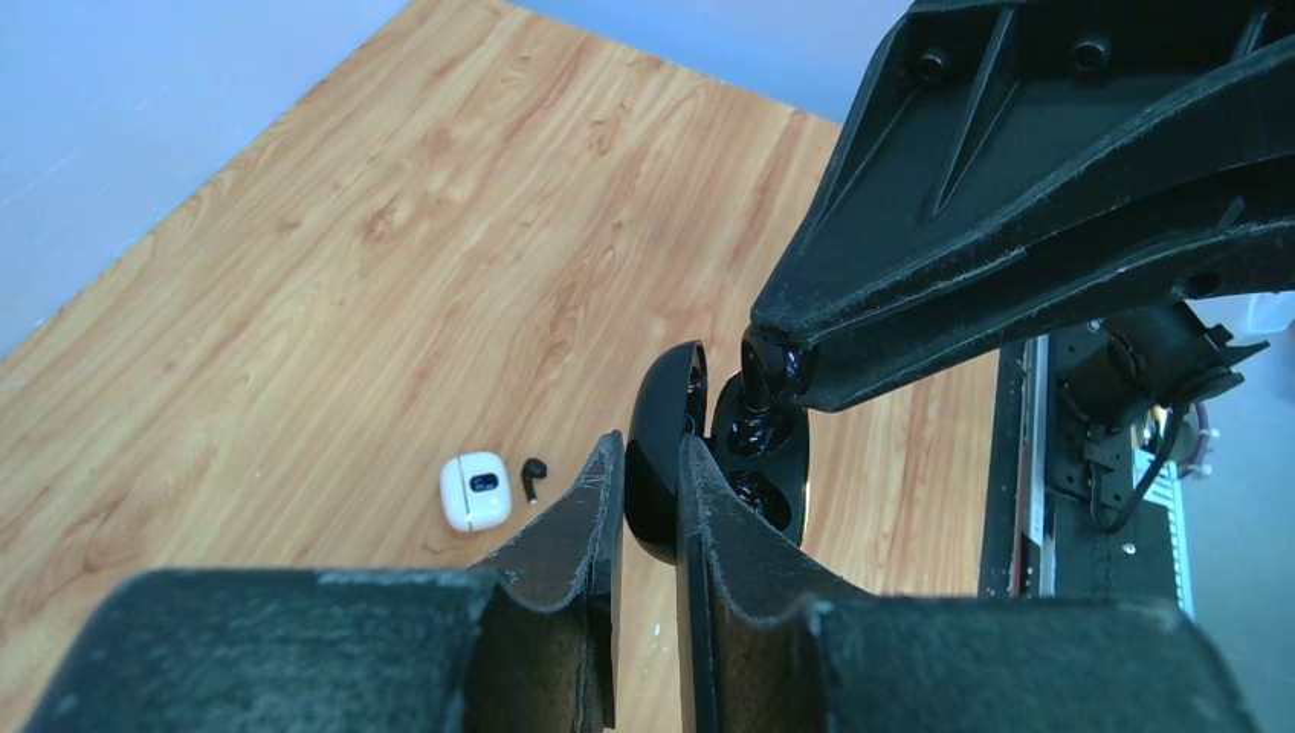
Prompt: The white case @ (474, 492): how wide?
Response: Roughly 1.7 in.

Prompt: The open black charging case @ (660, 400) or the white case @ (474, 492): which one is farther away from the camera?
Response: The white case.

